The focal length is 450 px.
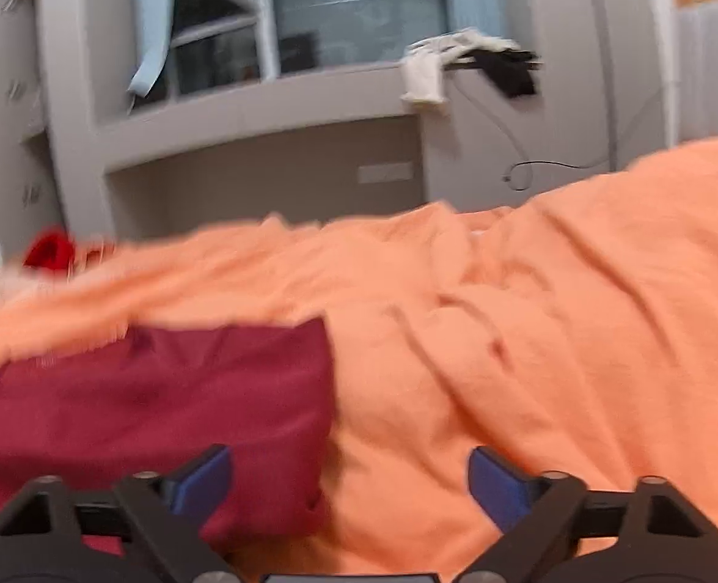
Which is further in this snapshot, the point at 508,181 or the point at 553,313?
the point at 508,181

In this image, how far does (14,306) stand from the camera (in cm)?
48.5

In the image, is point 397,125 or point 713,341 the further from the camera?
point 397,125

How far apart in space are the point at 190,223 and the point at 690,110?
220.9 cm

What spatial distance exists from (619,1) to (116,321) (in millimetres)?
1924

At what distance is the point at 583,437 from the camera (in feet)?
0.568

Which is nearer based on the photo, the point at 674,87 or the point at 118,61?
the point at 674,87

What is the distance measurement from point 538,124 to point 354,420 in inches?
62.28

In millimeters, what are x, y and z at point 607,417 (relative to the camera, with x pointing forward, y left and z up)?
(182, -116, -55)

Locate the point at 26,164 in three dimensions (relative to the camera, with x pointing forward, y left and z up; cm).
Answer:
(174.6, 162.8, 68.2)

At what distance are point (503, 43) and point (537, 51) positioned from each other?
0.135 m

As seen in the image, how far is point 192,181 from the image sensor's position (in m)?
2.168

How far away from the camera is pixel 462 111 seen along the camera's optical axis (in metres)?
1.517

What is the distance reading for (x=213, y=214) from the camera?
2.223 m

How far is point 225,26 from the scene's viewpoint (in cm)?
203.0

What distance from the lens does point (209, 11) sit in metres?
1.999

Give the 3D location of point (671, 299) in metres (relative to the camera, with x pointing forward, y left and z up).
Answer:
(0.220, -0.183, 0.000)

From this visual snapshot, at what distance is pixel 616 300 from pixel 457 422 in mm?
122

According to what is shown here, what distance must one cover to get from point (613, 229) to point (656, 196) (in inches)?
2.23

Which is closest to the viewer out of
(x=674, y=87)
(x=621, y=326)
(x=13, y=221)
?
(x=621, y=326)

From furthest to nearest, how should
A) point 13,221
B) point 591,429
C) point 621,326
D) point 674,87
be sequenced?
point 13,221
point 674,87
point 621,326
point 591,429

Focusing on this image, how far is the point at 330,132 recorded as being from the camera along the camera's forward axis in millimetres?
2061

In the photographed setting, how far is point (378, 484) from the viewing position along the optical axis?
0.621 feet
